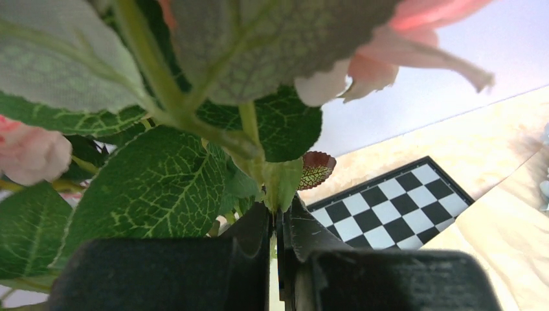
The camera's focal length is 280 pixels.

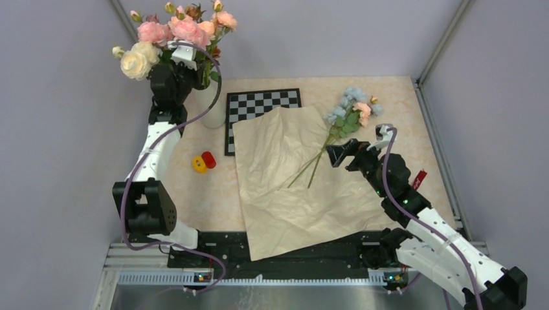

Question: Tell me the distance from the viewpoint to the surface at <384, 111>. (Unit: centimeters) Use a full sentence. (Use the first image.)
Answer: The estimated depth of the surface at <384, 111> from the camera is 54.1 cm.

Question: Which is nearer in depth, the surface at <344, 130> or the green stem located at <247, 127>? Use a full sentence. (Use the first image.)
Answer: Of the green stem located at <247, 127> and the surface at <344, 130>, the one nearer the lens is the green stem located at <247, 127>.

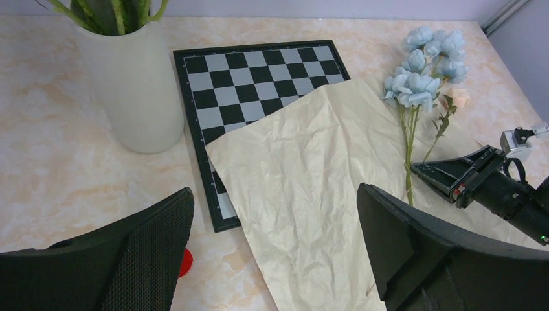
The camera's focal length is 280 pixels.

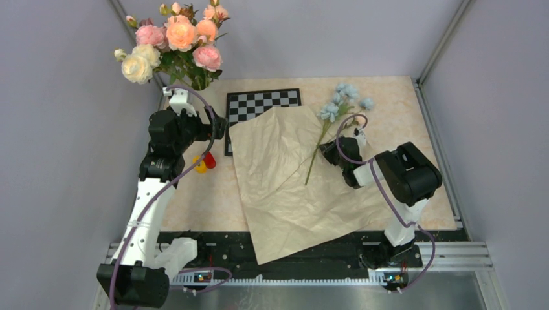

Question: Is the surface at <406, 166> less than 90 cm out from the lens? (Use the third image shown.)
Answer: yes

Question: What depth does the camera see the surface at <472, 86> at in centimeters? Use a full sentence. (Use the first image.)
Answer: Looking through the camera, the surface at <472, 86> is about 55.9 cm away.

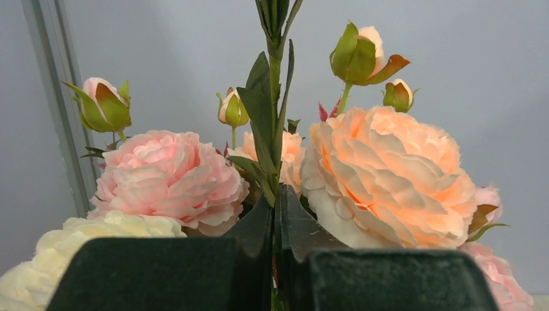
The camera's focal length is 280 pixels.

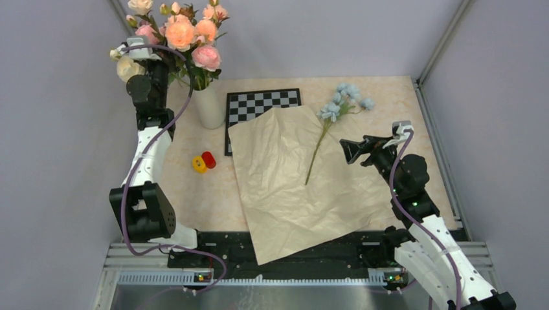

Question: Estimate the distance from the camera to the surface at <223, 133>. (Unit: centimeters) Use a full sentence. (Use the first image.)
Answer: Relative to the camera, the surface at <223, 133> sits at a depth of 8.3 cm.

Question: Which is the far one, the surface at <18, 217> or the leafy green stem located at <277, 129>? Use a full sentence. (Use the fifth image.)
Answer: Between the surface at <18, 217> and the leafy green stem located at <277, 129>, the more distant from the lens is the surface at <18, 217>.

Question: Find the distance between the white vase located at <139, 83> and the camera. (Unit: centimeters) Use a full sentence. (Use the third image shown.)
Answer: The white vase located at <139, 83> has a depth from the camera of 28.7 cm.

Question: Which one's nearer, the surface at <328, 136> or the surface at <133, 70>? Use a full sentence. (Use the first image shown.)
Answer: Comparing the surface at <328, 136> with the surface at <133, 70>, the nearer to the camera is the surface at <133, 70>.

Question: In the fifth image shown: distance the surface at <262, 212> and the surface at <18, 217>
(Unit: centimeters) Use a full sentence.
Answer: Measured point to point, the surface at <262, 212> and the surface at <18, 217> are 36.9 cm apart.

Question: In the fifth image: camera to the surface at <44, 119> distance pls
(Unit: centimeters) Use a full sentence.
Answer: The surface at <44, 119> has a depth from the camera of 35.5 cm.

